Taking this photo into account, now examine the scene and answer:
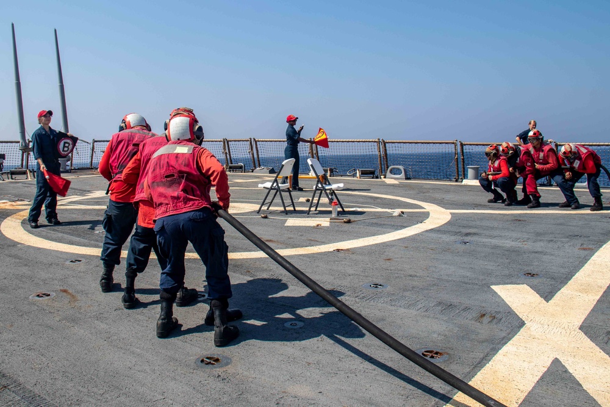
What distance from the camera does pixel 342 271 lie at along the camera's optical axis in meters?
5.62

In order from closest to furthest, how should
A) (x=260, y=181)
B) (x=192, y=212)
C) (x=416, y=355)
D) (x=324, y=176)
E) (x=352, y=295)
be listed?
1. (x=416, y=355)
2. (x=192, y=212)
3. (x=352, y=295)
4. (x=324, y=176)
5. (x=260, y=181)

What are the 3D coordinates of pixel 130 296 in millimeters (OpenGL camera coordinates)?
(-1632, -875, -4566)

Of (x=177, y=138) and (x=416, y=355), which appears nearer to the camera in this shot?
(x=416, y=355)

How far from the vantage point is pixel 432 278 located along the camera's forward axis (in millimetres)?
5281

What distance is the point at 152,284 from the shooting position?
532 centimetres

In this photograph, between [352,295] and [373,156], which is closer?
[352,295]

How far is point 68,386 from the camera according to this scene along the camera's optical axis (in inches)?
123

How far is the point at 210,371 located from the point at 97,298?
6.82ft

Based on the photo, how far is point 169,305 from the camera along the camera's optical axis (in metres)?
3.97

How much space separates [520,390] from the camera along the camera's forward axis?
298cm

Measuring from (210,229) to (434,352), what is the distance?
1885 millimetres

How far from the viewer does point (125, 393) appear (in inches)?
119

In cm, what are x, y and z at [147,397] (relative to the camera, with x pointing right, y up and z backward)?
(-96, -119, -298)

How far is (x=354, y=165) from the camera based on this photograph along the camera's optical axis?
822 inches

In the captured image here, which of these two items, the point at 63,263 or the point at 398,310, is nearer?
the point at 398,310

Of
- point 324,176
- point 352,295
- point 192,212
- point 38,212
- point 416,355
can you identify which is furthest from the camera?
point 324,176

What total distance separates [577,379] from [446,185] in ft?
39.6

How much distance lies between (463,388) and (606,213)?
7.84 m

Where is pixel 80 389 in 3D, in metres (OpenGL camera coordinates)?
(-1.42, -1.18, -3.09)

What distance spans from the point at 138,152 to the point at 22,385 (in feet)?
7.65

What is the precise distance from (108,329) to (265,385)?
1687 millimetres

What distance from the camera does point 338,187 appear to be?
9922mm
